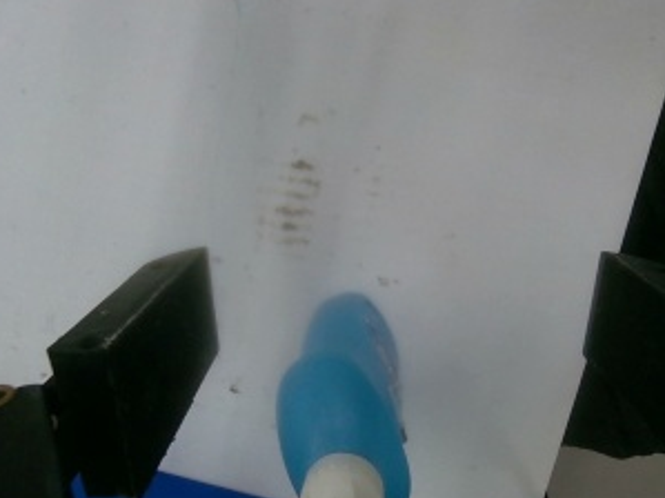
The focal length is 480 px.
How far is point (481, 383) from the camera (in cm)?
36.7
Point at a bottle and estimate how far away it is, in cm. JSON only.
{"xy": [341, 434], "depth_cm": 20.0}
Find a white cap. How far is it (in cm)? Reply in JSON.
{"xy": [341, 490], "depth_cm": 17.9}
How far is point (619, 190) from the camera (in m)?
0.343
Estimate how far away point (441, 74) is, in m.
0.337
